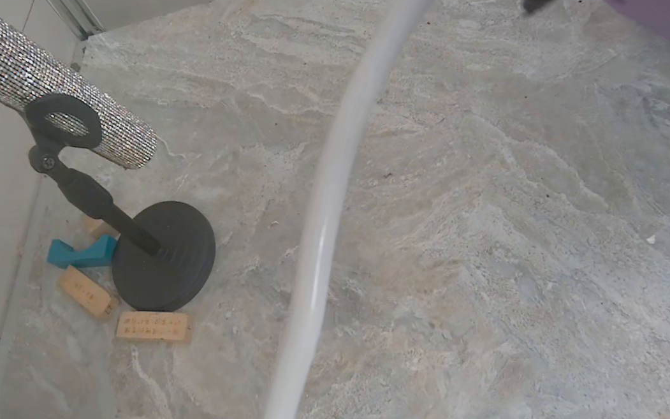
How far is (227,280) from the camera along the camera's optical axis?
40.5 cm

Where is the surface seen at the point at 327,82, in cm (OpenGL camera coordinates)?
(-1.3, 13.5, -49.4)

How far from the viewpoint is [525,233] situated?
0.389 metres

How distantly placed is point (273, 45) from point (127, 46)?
0.746ft

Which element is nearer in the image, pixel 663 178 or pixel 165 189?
pixel 663 178

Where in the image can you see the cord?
(334, 148)

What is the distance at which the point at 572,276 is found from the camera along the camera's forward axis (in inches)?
14.56

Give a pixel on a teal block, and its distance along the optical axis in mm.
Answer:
[88,257], 415 mm

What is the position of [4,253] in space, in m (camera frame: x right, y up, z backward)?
(-0.386, -0.048, -0.442)

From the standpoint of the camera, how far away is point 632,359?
1.116 ft

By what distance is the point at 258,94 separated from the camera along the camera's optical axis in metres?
0.502

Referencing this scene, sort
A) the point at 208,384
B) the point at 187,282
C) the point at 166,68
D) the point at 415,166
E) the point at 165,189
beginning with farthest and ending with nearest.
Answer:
the point at 166,68, the point at 165,189, the point at 415,166, the point at 187,282, the point at 208,384

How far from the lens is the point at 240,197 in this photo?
1.458 ft

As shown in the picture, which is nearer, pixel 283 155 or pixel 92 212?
pixel 92 212

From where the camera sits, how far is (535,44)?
1.552 feet

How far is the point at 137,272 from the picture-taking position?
40.7 centimetres

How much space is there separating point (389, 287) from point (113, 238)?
0.949ft

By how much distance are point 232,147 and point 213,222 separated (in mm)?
88

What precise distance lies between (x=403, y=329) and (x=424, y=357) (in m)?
0.026
